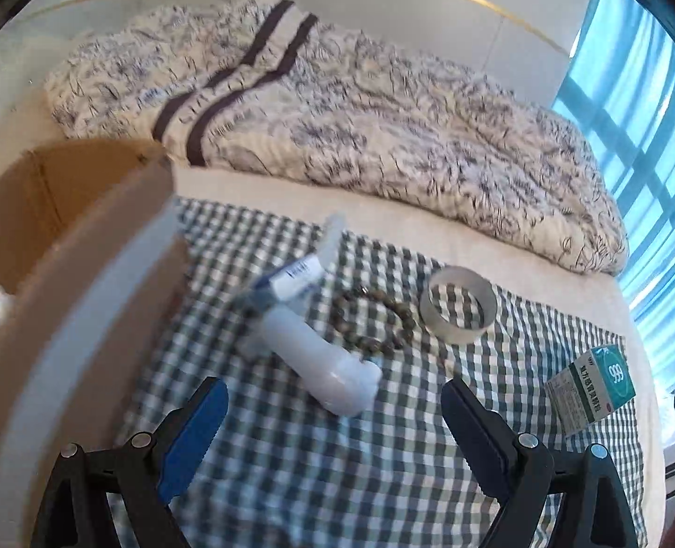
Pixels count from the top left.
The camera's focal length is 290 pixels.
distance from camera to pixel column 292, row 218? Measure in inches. 14.3
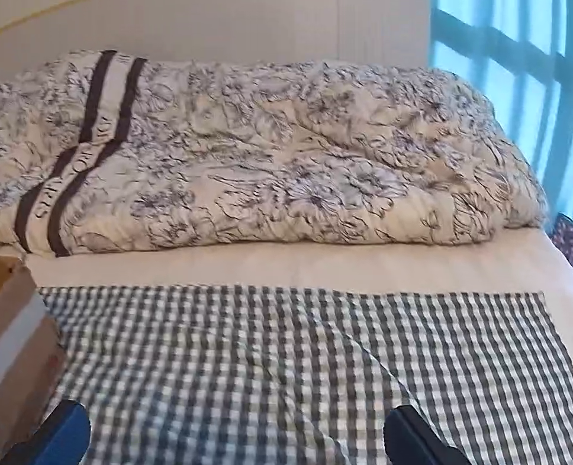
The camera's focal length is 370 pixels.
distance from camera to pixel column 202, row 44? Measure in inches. 45.1
